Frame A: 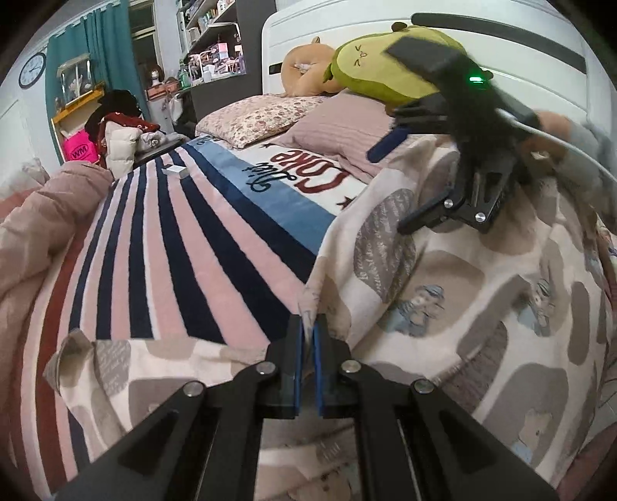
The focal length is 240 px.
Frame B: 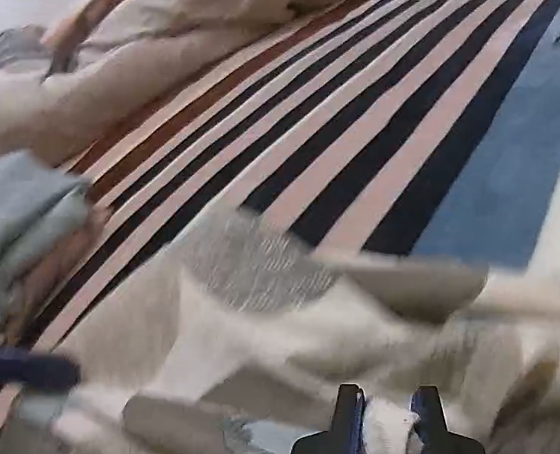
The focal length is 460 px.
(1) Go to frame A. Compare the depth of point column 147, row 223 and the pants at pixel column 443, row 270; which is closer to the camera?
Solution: pants at pixel column 443, row 270
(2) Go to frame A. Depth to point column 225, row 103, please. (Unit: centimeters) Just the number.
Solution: 100.9
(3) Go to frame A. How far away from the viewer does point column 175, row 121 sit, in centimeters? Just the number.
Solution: 118.4
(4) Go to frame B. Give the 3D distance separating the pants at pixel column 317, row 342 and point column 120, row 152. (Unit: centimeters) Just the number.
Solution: 56.4
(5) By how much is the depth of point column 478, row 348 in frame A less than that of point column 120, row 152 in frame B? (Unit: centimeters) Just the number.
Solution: 52.5
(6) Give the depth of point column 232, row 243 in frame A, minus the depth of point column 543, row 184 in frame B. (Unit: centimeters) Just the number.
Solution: 5.7
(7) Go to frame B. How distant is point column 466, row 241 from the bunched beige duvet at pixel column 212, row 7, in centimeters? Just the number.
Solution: 74.1
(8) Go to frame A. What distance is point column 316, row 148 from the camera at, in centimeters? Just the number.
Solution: 47.4
